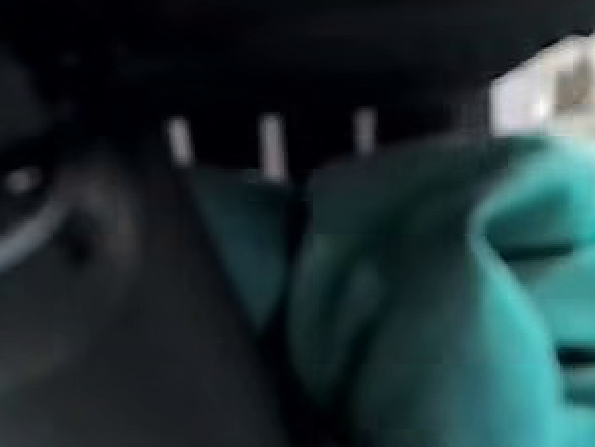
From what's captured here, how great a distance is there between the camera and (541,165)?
0.276 ft

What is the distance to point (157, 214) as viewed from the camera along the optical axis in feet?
0.206

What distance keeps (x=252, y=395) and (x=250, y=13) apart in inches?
1.65

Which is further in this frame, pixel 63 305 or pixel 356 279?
pixel 356 279

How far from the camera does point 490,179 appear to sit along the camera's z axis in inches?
3.21

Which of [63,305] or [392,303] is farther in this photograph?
[392,303]

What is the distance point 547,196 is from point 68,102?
64mm

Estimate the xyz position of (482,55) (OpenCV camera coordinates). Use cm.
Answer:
(2.2, -1.9, 7.1)

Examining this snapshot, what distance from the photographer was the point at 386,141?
92mm

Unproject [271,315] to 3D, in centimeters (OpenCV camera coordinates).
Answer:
(-0.3, 1.2, 8.0)

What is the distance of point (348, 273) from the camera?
0.264 ft

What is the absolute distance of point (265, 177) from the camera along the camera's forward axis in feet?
0.287

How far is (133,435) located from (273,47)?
0.043 metres

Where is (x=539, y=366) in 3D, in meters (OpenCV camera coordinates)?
(0.030, 0.018, 0.074)

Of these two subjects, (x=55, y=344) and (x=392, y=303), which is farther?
(x=392, y=303)

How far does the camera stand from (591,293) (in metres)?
0.087

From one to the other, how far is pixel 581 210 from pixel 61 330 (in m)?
0.073

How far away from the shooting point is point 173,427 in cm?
6.4

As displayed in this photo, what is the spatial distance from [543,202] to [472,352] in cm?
2.7

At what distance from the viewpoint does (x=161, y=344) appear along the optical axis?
0.062m
